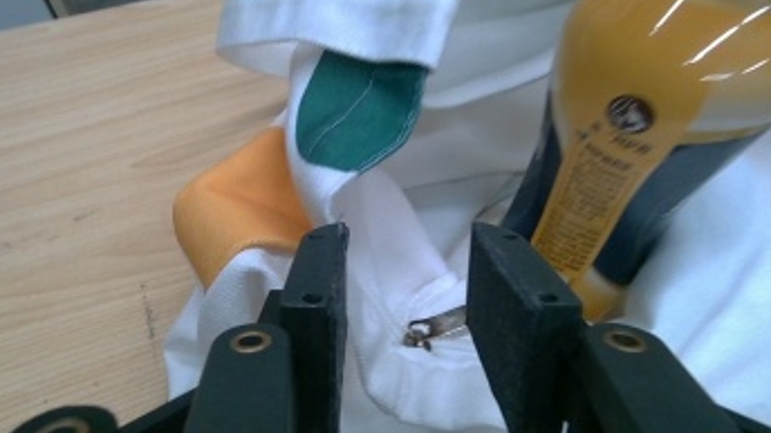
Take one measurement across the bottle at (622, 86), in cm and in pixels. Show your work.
Physical span: about 5.7 cm
Edge pixels: (562, 34), (718, 169)
Span in pixels = sqrt((718 - 562)^2 + (169 - 34)^2) = 206 px
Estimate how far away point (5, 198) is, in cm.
25.1
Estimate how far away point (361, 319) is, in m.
0.137
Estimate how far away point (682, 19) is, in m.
0.109
